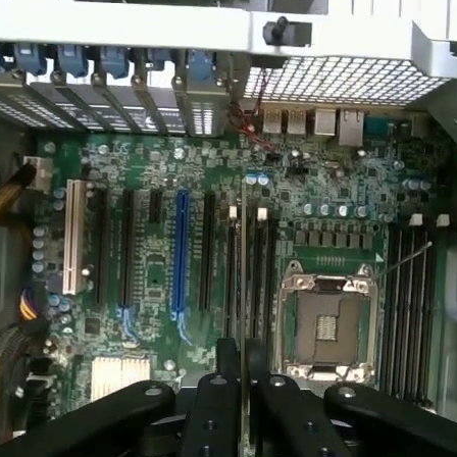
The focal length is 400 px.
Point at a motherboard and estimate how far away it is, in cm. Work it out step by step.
Pixel: (171, 243)
Endpoints: (32, 275), (388, 255)
Apparent size = sqrt((388 - 32)**2 + (275 - 255)**2) = 357 px
True size ~ 27.7 cm
Depth = focal length * true size / apparent size = 400 * 27.7 / 357 = 31.0 cm
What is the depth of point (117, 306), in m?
0.306
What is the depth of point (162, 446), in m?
0.096
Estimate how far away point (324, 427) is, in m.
0.083
